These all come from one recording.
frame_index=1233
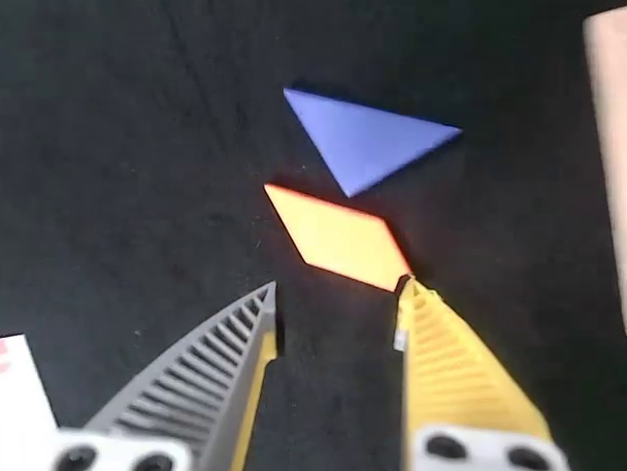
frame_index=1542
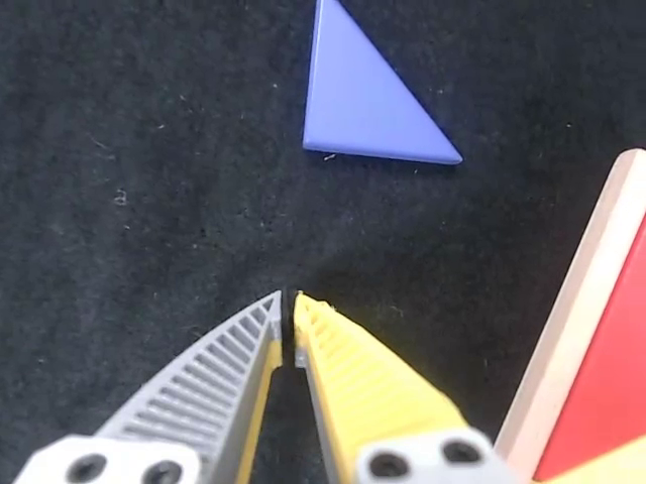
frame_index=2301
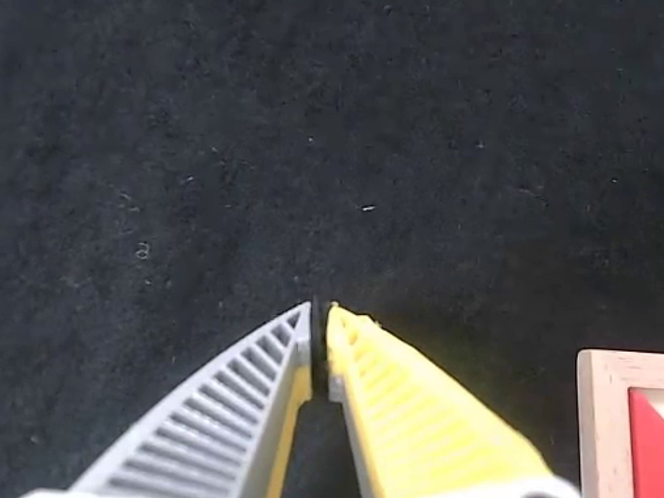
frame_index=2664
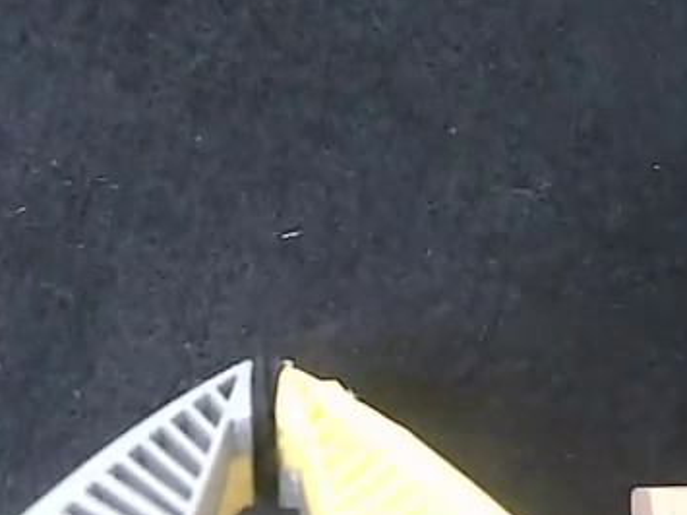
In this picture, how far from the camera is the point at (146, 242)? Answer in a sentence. The point at (146, 242) sits about 17.4 cm away.
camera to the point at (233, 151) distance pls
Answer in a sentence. Its depth is about 18.1 cm.
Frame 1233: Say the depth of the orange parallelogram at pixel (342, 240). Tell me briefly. 18.5 cm from the camera.
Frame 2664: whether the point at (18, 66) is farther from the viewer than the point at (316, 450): yes
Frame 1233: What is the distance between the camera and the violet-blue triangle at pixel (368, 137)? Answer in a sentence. It's about 17.6 cm away.
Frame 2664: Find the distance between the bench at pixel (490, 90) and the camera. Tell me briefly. 19.1 cm from the camera.
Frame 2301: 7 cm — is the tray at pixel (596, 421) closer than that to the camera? no
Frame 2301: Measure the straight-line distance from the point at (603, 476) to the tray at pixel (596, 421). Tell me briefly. About 1.4 cm apart.
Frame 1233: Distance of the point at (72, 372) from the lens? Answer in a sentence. It's 22.7 cm away.
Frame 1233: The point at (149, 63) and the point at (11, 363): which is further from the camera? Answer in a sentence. The point at (11, 363) is further away.
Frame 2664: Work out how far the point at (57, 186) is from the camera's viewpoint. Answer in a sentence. It's roughly 17.5 cm from the lens.
